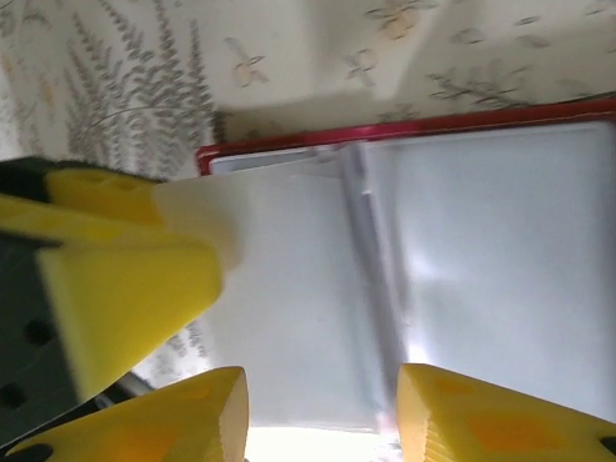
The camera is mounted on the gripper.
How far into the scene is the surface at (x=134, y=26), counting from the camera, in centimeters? Approximately 20.1cm.
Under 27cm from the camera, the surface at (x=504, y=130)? yep
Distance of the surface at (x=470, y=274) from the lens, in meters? Estimated at 0.127m.
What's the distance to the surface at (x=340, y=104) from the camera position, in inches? Its depth is about 5.6in.
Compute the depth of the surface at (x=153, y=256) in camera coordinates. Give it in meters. About 0.111m from the camera.
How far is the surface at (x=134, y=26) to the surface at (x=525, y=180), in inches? The distance is about 6.7in.
